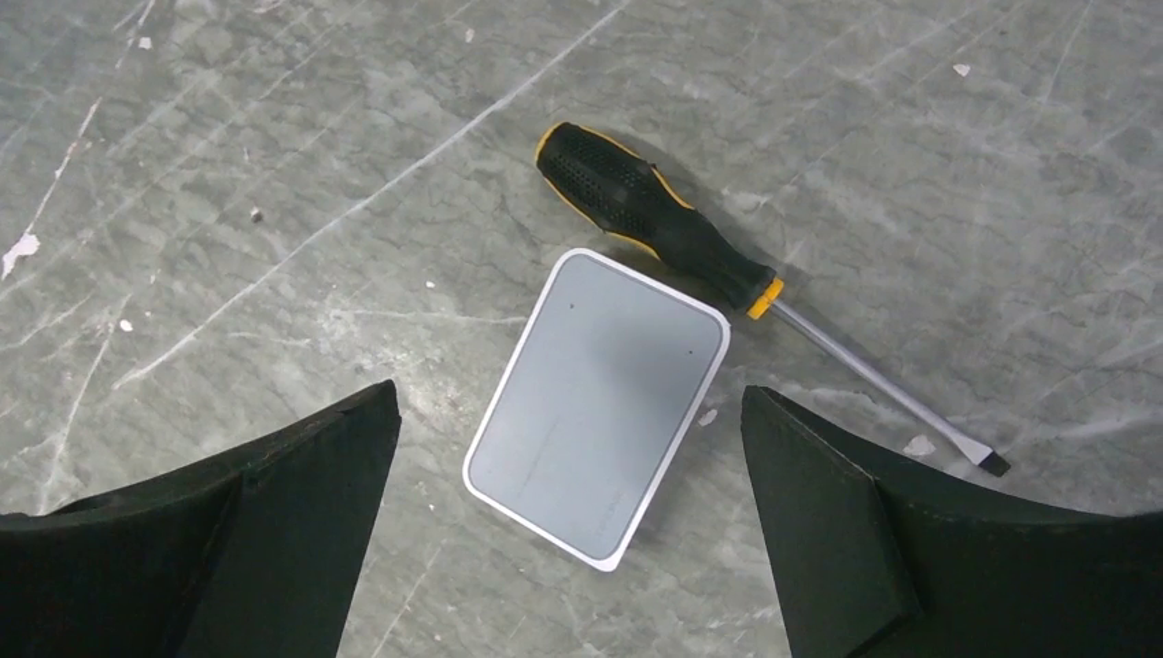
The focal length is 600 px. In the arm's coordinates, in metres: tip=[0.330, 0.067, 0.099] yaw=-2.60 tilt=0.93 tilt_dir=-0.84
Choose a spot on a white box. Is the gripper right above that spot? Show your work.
White box: at (597, 439)
Going straight down, the gripper lands at: (622, 384)
Error right in the picture ≈ -0.010 m
Error up in the picture ≈ -0.021 m
Picture right, in the arm's axes = (cos(yaw), sin(yaw)) = (cos(-2.60), sin(-2.60)) = (-0.857, -0.516)
Picture up, in the arm's axes = (-sin(yaw), cos(yaw)) = (0.516, -0.857)
Move = error right × picture right + error up × picture up = -0.010 × (-0.857, -0.516) + (-0.021) × (0.516, -0.857) = (-0.002, 0.023) m
Target = tip + move = (0.330, 0.067) + (-0.002, 0.023) = (0.328, 0.090) m
Length of the move = √((-0.002)² + 0.023²) = 0.023 m
Lined up (within 0.02 m)? 0.023 ≥ 0.02, so no
